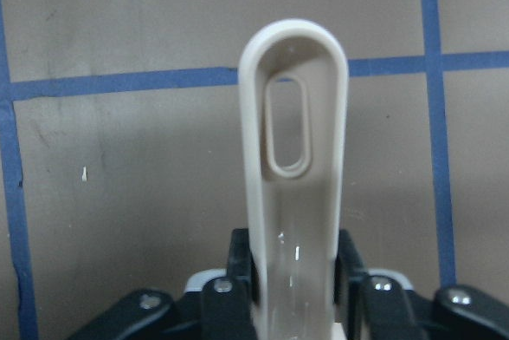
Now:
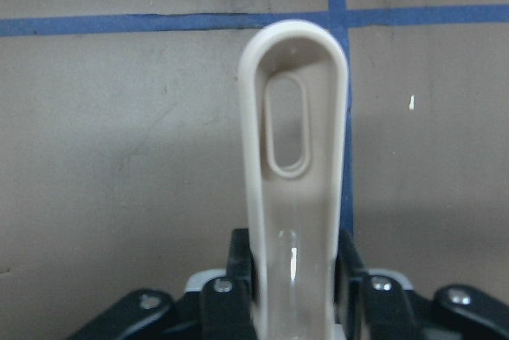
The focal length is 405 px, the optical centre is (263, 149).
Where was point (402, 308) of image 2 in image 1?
on the gripper
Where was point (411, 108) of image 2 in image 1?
[84, 180]
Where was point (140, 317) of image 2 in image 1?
on the gripper
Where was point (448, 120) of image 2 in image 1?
[123, 189]
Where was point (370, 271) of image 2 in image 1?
on the gripper
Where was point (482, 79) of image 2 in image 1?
[155, 146]
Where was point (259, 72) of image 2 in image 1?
moved
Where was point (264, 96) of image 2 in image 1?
moved
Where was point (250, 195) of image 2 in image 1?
moved
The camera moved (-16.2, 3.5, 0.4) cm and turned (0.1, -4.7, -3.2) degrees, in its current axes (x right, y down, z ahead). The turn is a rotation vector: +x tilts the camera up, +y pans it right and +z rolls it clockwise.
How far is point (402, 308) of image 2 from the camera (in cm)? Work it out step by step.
In image 1: it moves with the camera, so can't triangulate
Depth by eye ≈ 9.6 cm
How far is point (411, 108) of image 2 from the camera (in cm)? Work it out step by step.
In image 1: (84, 180)
Lens distortion: small
Without the rotation = (84, 180) rotated by (-0.1, 4.7, 3.2) degrees = (121, 171)
Shift in x = 121 - 411 = -290 px
Pixels from centre = 121 - 263 = -142 px
Depth = (focal length * move right - pixels from centre * move ahead) / shift = (405 * (-16.2) - (-142) * 0.4) / (-290) = (-6561 - (-56.8)) / (-290) = -6504.2 / (-290) = 22.4 cm
